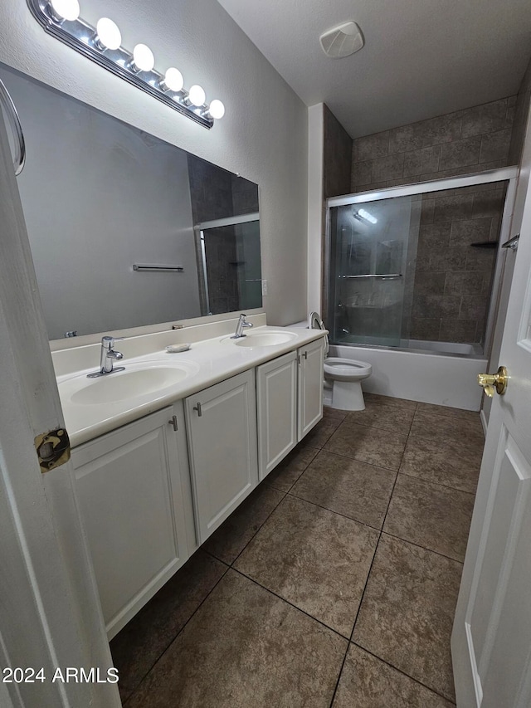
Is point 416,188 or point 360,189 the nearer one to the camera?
point 416,188

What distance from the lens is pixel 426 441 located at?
81.0 inches

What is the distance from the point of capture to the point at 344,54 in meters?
1.99

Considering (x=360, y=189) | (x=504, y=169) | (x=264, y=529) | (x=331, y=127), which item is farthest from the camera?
(x=360, y=189)

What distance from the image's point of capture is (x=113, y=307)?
49.9 inches

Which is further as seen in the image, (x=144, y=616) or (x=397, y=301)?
(x=397, y=301)

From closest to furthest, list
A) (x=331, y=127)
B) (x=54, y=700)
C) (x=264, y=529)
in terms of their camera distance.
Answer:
(x=54, y=700) → (x=264, y=529) → (x=331, y=127)

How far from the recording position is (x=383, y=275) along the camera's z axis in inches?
123

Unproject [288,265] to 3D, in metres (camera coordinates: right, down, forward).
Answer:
(0.20, -0.76, 2.54)

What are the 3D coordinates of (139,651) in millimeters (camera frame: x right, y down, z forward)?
(-396, 936, 928)

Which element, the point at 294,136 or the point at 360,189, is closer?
the point at 294,136

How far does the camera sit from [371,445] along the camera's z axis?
2025 millimetres

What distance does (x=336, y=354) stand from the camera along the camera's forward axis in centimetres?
305

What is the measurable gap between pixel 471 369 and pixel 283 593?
2.25 meters

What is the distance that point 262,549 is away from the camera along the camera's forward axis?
1.27m

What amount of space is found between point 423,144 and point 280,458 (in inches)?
129

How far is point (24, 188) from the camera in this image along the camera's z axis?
38.3 inches

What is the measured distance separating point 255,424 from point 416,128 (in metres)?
3.35

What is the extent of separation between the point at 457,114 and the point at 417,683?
3908 millimetres

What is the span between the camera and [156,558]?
914 mm

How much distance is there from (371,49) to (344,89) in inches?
15.5

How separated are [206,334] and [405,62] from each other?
242 centimetres

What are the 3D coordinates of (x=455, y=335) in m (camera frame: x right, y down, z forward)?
(1.98, -0.19, 3.06)
